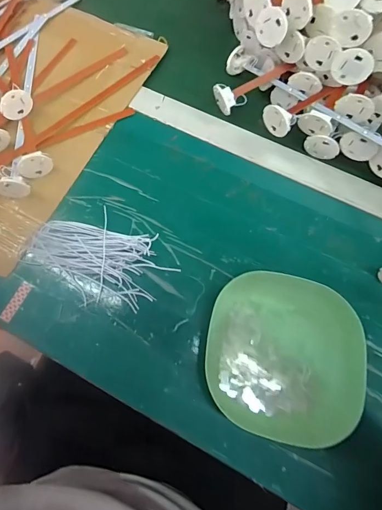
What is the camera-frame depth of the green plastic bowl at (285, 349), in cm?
32.7
